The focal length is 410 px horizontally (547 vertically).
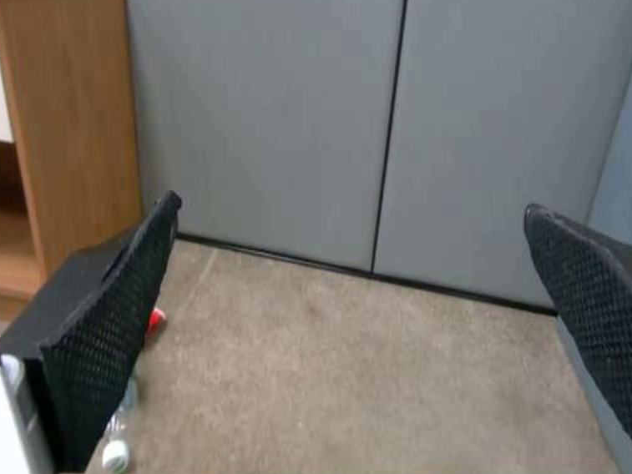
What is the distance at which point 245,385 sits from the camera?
68.3 centimetres

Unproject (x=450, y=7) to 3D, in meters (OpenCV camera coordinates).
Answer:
(0.246, -0.315, 0.731)

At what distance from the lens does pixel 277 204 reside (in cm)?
92.1

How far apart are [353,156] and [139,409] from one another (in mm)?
528

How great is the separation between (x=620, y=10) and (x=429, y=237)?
45.5 cm

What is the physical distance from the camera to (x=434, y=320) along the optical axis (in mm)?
851

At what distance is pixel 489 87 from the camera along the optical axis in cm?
76.2

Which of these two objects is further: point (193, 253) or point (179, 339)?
point (193, 253)

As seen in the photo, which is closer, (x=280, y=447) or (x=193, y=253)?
(x=280, y=447)

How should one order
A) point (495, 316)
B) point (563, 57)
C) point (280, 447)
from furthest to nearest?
point (495, 316), point (563, 57), point (280, 447)

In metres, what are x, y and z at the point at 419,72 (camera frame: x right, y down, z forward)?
(0.200, -0.238, 0.777)

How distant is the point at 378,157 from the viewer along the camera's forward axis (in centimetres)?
84.5

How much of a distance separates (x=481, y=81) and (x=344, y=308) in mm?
431

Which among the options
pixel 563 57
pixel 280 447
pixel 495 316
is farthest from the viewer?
pixel 495 316

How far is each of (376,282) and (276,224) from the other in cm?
24.9

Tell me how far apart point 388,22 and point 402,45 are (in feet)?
0.137

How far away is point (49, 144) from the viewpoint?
0.654m

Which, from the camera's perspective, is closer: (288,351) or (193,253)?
(288,351)

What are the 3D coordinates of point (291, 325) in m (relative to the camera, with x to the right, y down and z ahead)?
(-0.047, 0.131, 0.802)

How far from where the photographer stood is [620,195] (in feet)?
2.203

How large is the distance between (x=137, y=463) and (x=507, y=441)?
21.77 inches

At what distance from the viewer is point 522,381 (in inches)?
28.91

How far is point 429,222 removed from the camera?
87.2cm
